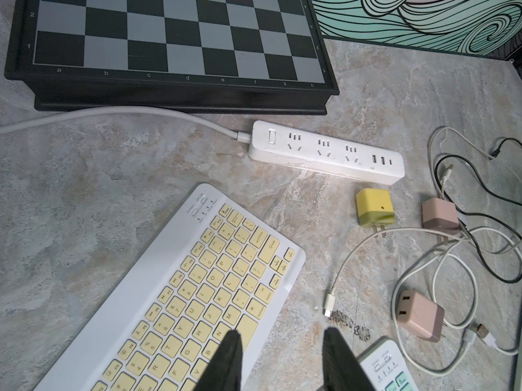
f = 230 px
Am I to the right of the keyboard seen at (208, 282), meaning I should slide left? Yes
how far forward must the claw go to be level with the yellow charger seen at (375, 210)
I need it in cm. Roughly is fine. 20 cm
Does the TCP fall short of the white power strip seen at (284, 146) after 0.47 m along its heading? No
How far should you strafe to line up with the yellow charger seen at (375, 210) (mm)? 123 mm to the right
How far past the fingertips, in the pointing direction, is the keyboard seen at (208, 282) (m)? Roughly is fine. 0.13 m
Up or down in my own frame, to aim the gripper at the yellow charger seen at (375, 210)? Down
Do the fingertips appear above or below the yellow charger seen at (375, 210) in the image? Below
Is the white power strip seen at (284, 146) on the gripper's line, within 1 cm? No
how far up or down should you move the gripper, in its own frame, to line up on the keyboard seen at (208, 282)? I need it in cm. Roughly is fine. 9 cm down
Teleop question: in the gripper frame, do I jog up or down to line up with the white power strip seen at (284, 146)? Up
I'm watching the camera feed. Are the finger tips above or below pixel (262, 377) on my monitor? Above
